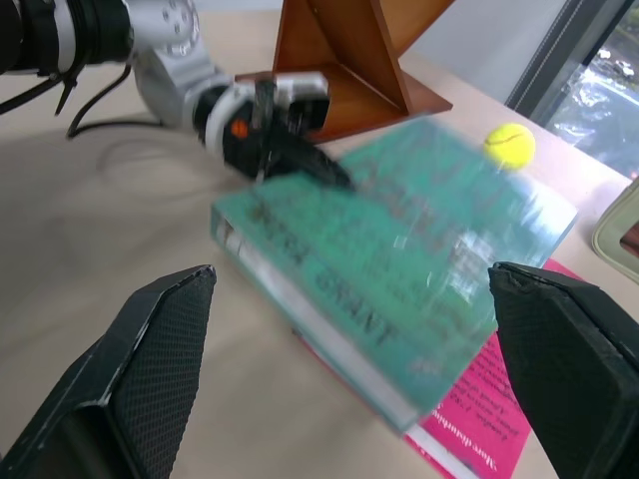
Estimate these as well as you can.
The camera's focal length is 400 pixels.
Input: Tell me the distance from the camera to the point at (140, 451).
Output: ~63 mm.
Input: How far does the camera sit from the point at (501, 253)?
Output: ~276 mm.
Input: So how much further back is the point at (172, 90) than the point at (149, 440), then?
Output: ~240 mm.
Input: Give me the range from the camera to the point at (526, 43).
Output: ~813 mm.
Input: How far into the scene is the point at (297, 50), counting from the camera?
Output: ~536 mm.
